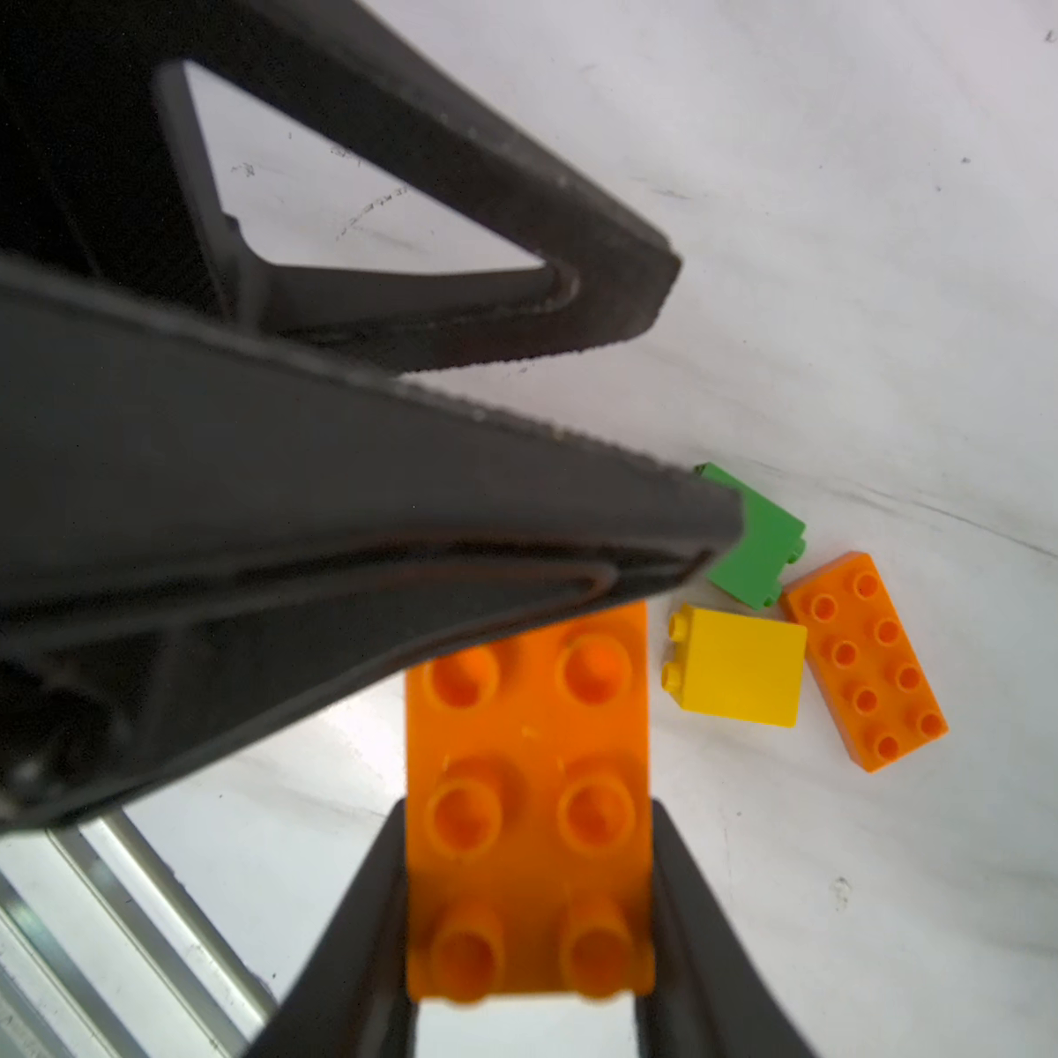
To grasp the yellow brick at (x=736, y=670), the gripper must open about 43mm.
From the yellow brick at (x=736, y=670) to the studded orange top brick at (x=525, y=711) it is 137mm.
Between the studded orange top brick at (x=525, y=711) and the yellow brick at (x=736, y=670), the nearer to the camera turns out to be the studded orange top brick.
